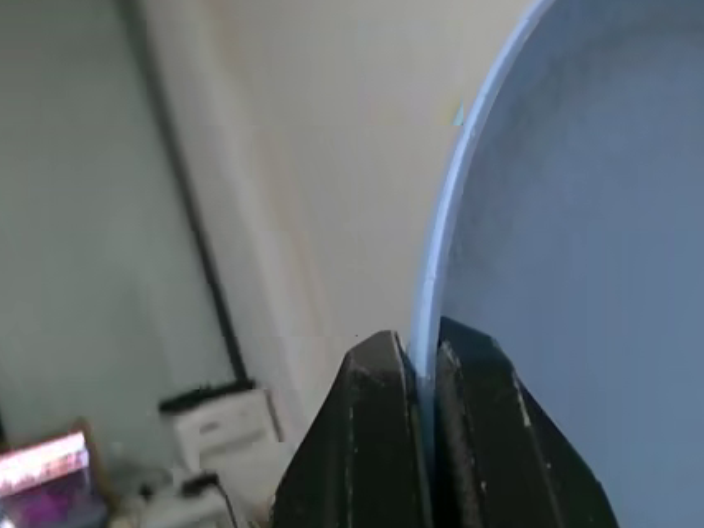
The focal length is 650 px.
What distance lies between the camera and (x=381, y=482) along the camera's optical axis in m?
0.063

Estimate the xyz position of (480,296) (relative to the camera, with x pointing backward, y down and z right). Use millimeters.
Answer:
(-112, 6, 22)

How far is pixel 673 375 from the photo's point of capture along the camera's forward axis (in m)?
0.130

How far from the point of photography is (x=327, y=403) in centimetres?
7.2

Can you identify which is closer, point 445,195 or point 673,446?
point 445,195

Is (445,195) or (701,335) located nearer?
(445,195)

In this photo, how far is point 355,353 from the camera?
3.16 inches

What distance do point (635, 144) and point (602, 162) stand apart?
1.1 centimetres

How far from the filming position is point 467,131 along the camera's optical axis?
9.1cm

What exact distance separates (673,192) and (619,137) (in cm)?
1.9

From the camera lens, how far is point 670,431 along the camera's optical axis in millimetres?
127

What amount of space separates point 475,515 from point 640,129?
101mm

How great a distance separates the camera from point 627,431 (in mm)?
123

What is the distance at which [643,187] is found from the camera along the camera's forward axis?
134mm

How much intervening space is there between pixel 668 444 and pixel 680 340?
0.021 metres

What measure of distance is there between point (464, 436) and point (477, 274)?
47mm

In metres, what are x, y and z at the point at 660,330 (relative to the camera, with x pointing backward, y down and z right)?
(-0.130, 0.013, 0.062)

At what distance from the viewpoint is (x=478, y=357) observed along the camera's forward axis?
7.5cm

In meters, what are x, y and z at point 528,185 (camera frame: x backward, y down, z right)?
(-0.119, -0.014, 0.032)

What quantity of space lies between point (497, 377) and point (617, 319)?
63mm
